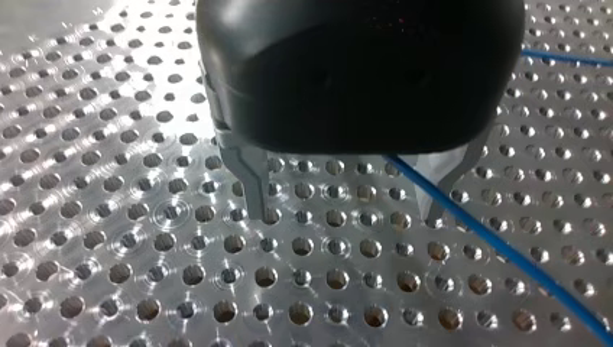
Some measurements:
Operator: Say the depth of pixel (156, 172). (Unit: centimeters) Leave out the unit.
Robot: 20.4
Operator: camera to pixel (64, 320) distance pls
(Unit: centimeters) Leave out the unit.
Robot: 16.3
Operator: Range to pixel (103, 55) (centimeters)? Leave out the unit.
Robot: 25.0
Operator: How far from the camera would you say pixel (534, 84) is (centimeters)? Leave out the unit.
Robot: 24.8
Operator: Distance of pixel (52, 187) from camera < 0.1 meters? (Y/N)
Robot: N.
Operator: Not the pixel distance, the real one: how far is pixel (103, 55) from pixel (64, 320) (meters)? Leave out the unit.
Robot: 0.154
